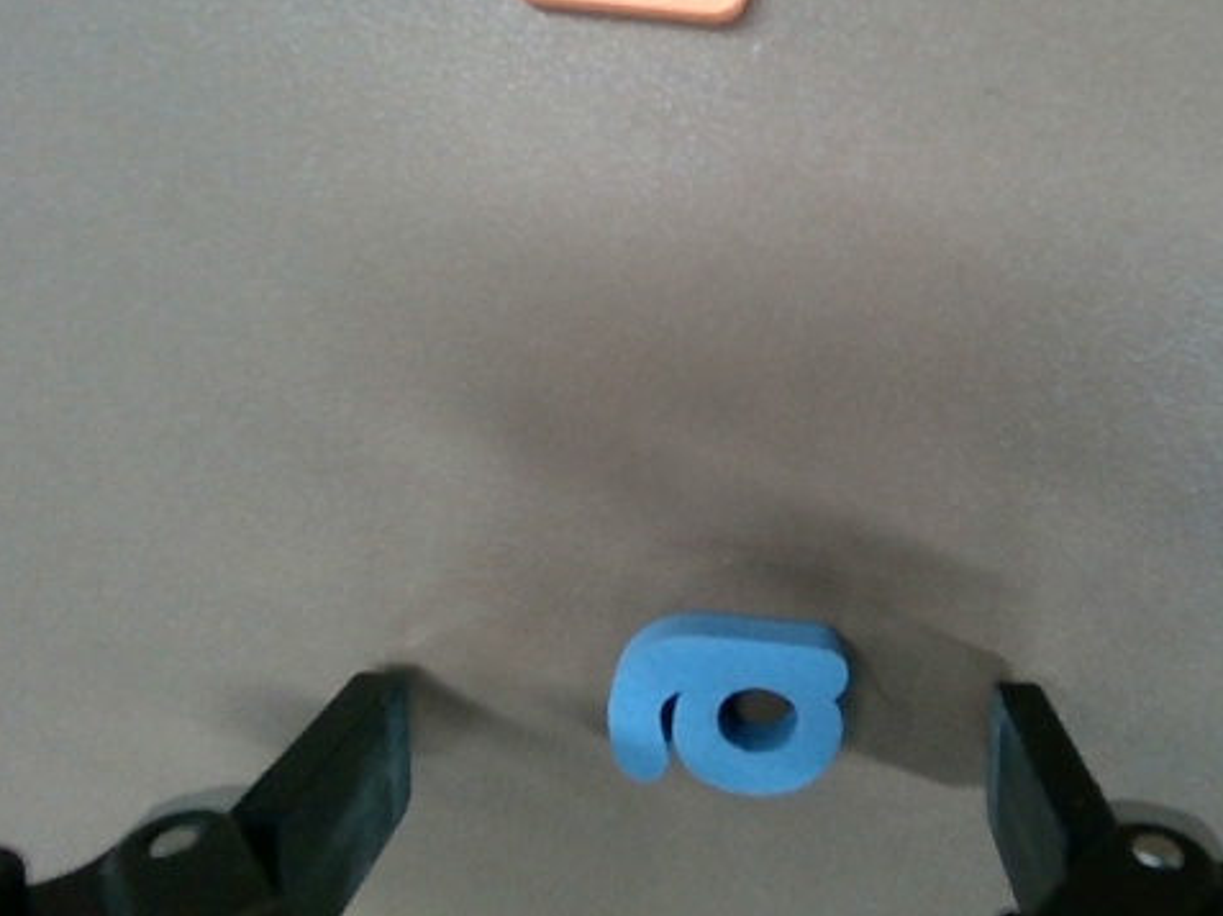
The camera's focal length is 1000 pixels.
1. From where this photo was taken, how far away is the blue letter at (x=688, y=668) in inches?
5.5 in.
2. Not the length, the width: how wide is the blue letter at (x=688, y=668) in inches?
1.3 in.
